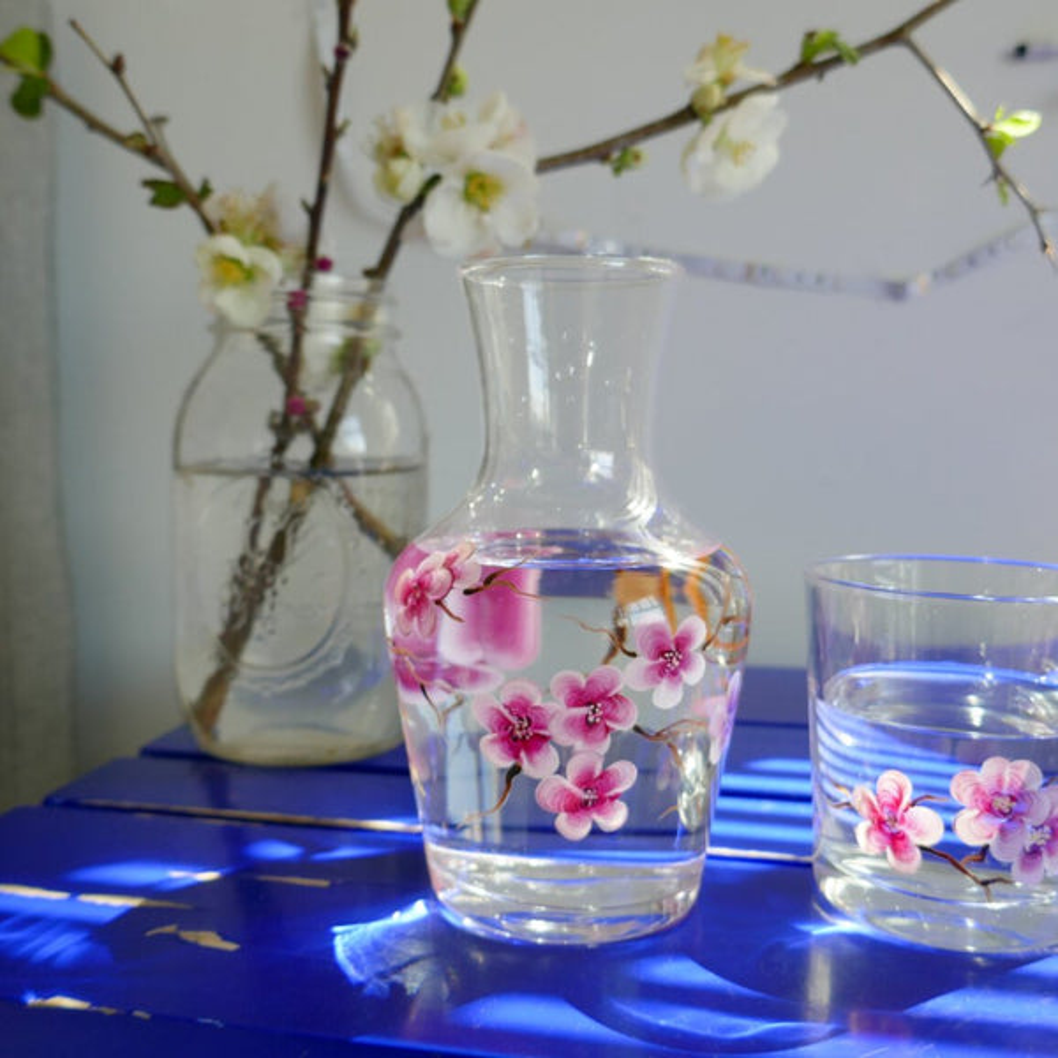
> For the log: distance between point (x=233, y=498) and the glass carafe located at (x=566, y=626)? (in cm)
19 cm.
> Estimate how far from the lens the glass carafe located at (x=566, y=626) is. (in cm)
43 cm.
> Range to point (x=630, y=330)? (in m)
0.45 m.
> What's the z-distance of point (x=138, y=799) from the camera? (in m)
0.55 m.
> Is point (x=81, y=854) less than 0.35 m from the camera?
No.
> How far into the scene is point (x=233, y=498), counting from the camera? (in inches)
23 in.
